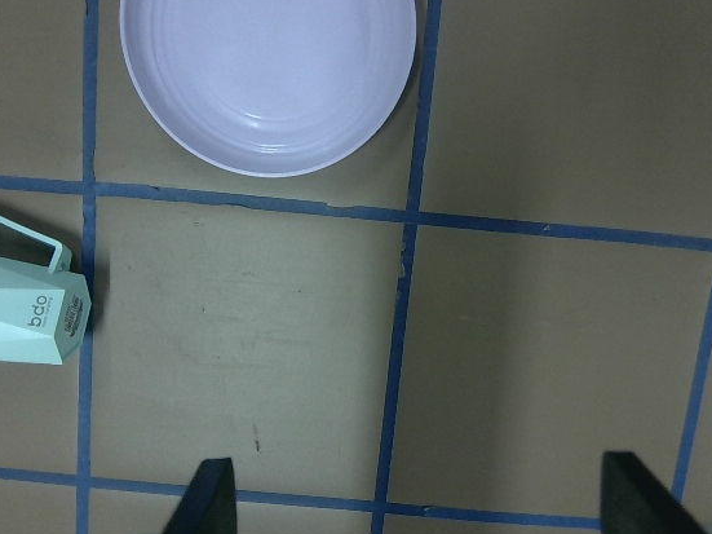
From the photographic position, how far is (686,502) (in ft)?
1.611

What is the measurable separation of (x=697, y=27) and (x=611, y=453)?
39.8 cm

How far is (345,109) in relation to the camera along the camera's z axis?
42.9cm

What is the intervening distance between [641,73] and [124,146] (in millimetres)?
383

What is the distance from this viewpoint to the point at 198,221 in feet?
1.492

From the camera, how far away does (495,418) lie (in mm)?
480

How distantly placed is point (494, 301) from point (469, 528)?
0.192 metres

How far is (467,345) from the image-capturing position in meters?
0.469

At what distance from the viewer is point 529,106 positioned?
434 mm

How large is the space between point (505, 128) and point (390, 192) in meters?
0.096

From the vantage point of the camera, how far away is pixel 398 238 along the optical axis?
1.490ft

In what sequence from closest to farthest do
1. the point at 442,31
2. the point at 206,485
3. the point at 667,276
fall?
the point at 206,485
the point at 442,31
the point at 667,276

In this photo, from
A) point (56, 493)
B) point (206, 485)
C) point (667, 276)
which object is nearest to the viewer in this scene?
point (206, 485)

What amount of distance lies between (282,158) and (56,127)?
17.0 centimetres

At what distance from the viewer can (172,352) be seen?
474 millimetres

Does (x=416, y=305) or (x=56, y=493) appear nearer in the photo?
(x=416, y=305)

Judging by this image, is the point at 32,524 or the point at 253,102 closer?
the point at 253,102

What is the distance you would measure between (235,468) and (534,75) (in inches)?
15.08

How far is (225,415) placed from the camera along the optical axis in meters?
0.483

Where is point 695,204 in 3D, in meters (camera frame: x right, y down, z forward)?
(0.256, -0.047, 0.445)

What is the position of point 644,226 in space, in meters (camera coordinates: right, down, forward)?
(0.218, -0.030, 0.449)

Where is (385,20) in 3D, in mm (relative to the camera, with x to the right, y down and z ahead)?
(21, -172, 413)

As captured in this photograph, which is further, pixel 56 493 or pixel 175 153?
pixel 56 493
